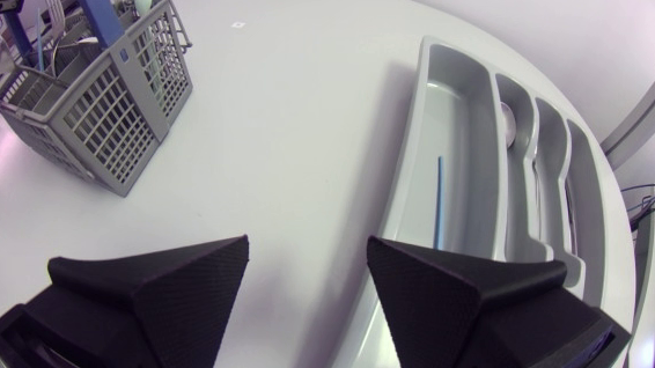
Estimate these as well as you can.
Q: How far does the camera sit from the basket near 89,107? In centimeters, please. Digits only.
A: 11.9
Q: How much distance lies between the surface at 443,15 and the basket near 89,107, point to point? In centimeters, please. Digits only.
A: 58.3
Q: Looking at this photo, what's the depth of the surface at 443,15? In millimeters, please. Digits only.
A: 421
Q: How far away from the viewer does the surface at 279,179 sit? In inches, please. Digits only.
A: 8.4
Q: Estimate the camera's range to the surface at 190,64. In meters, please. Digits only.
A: 0.275
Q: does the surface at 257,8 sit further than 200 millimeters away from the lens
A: Yep.
